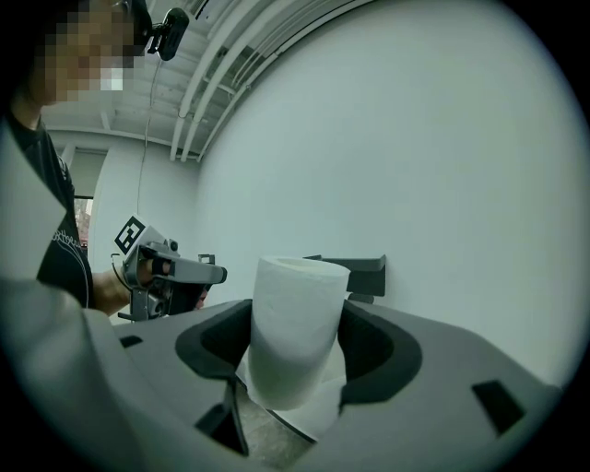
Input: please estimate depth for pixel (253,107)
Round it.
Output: 32 in
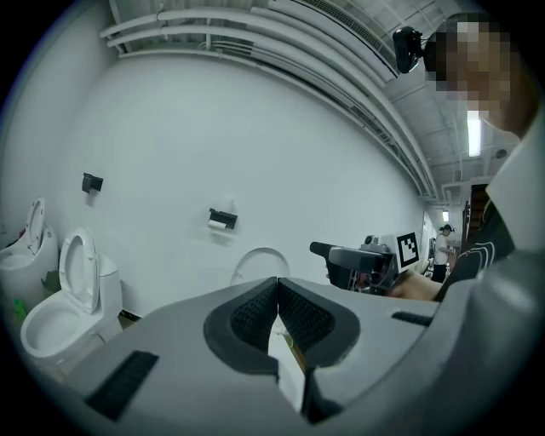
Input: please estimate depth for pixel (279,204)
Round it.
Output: 37 in
